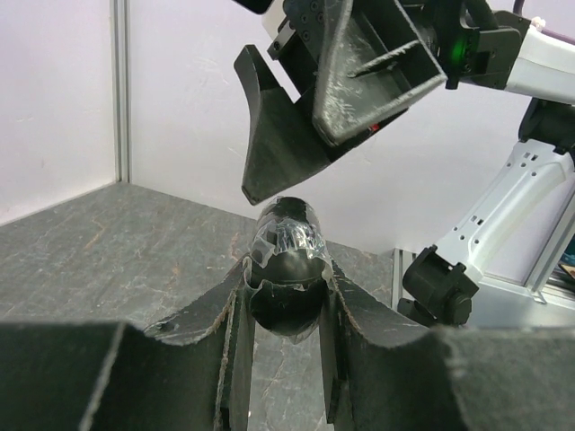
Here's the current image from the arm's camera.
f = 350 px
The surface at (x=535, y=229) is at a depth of 71 cm.
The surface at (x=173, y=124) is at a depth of 86 cm.
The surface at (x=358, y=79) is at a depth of 16 cm.
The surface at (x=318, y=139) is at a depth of 24 cm.
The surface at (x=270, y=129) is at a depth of 22 cm.
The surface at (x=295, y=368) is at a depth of 7 cm.
